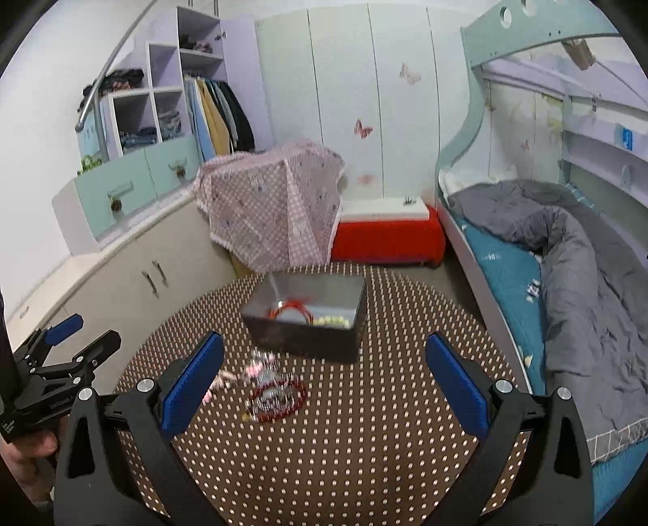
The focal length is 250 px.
the brown polka-dot tablecloth near column 364, row 445 z-depth - 19.6 centimeters
depth difference (the spot at column 274, row 139 farther than the spot at column 426, row 383) - 132.1 centimeters
d(the brown polka-dot tablecloth near column 364, row 445, the spot at column 276, row 462) - 8.9 centimeters
depth at the spot at column 191, row 148 - 105.8 centimeters
farther one between the spot at column 231, row 78 and the spot at column 288, row 209 - the spot at column 231, row 78
straight-line distance the spot at column 288, row 209 to the spot at column 274, row 139 - 86.6 centimeters
